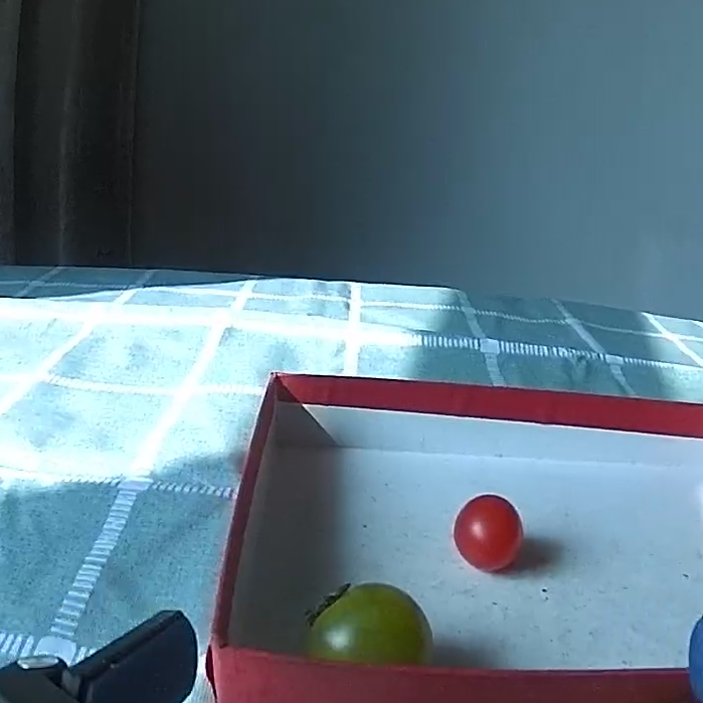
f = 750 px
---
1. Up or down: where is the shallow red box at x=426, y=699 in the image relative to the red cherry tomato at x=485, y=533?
down
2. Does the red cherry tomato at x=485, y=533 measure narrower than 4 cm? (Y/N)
Y
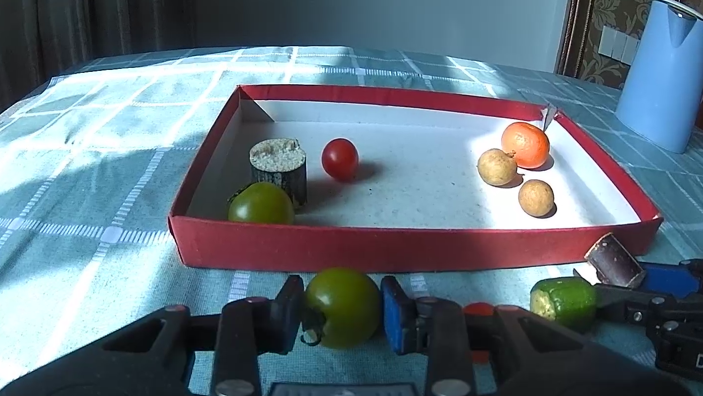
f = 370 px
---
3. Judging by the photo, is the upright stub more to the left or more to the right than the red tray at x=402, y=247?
left
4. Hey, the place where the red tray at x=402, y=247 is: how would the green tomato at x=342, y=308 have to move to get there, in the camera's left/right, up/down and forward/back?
2.9 cm to the right; 1.7 cm up; 4.3 cm forward
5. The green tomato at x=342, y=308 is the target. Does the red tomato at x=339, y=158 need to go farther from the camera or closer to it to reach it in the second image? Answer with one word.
closer
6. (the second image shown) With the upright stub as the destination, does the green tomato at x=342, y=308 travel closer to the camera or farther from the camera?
farther
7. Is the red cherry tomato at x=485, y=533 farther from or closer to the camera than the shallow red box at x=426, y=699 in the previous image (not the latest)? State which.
farther
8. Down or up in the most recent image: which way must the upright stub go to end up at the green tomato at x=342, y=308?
down
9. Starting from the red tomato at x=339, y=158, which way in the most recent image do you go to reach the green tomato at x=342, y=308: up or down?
down
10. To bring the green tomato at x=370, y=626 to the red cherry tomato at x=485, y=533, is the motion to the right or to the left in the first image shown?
right
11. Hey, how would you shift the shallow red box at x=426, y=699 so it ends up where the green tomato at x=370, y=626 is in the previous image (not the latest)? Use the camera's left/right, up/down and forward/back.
1.5 cm to the left; 1.6 cm up; 1.3 cm forward
